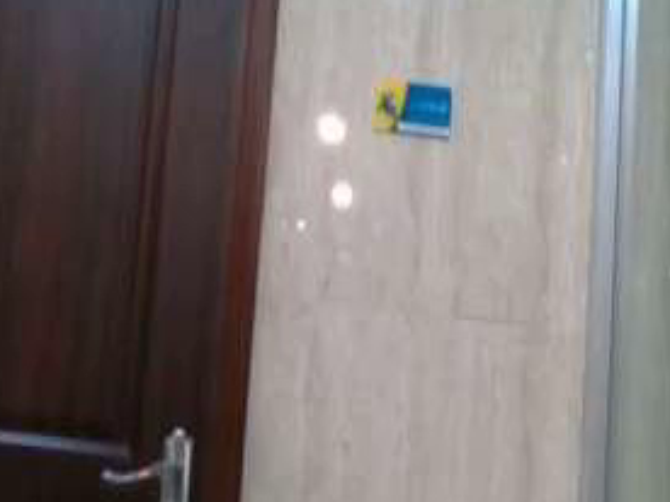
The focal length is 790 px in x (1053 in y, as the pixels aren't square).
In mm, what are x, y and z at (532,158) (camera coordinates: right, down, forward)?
(304, -106, 1204)

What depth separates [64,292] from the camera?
1277 mm

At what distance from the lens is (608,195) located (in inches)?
45.91

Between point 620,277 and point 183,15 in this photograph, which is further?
point 183,15

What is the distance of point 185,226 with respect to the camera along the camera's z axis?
1.289 m

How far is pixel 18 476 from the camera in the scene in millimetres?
1233

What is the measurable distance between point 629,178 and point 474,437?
1.218 ft

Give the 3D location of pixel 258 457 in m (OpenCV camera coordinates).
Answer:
(-0.110, 0.225, 1.144)

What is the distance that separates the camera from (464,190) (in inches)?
47.17

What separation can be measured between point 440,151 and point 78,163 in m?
0.584

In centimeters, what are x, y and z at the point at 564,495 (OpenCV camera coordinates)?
(33.5, 26.9, 112.5)

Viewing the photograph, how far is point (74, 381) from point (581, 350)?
2.571 ft

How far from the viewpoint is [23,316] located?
50.06 inches

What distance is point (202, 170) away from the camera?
1.302 m

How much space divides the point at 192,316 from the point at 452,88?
19.24 inches

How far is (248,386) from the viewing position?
115.8 cm

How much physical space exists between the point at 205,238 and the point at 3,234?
1.053ft

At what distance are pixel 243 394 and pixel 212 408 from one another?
0.048 metres

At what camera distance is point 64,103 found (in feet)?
4.340
